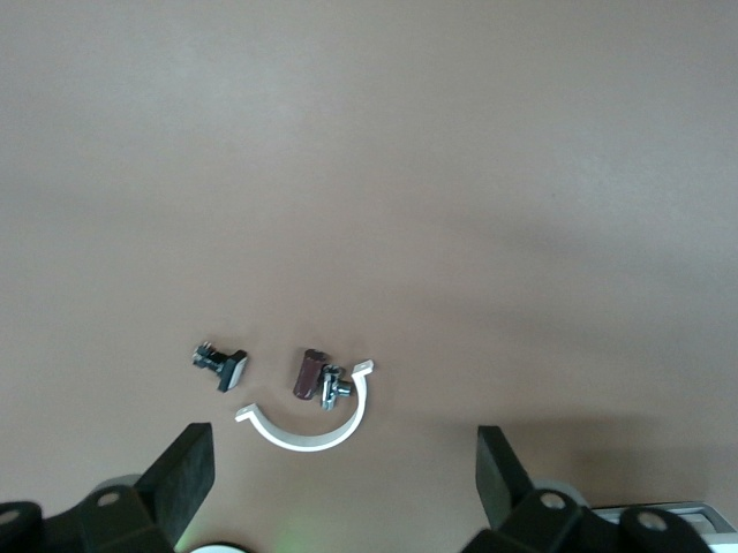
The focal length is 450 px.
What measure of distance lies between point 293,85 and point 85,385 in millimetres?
488

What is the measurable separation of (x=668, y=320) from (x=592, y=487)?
0.869 ft

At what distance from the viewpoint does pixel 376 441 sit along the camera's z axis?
623mm

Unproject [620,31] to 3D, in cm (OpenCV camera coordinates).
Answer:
(26.6, -26.8, 47.5)

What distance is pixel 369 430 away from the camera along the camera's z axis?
0.619 metres

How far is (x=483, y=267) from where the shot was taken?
0.551 m

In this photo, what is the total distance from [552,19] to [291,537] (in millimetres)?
768

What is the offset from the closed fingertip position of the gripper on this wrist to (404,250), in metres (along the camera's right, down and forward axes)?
(0.049, -0.100, 0.384)

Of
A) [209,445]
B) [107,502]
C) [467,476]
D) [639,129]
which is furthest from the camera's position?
[467,476]

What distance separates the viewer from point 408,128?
0.508 metres

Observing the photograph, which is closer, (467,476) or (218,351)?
(218,351)

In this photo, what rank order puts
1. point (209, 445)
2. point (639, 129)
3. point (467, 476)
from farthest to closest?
1. point (467, 476)
2. point (639, 129)
3. point (209, 445)

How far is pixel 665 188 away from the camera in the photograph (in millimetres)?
519

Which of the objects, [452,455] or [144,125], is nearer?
[144,125]

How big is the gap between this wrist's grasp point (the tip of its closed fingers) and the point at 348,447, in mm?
495

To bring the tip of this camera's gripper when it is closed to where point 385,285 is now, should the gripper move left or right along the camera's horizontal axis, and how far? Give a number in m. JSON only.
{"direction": "right", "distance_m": 0.027}

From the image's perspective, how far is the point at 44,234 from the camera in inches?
21.72

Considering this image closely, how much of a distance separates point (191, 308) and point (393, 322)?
261 mm

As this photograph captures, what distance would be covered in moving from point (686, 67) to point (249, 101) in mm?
483

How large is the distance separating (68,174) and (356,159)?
1.136 ft

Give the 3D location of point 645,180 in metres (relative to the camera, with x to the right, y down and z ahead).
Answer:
(0.318, -0.118, 0.517)

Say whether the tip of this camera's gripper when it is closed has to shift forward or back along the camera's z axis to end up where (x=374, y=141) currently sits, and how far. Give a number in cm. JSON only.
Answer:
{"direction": "forward", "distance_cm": 34.8}

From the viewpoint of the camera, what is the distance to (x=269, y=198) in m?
0.534

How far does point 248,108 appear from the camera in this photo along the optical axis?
0.506 metres

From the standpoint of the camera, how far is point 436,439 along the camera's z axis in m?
0.621

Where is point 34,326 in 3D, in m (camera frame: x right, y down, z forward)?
(-0.449, 0.060, 0.587)

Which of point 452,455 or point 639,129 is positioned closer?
point 639,129
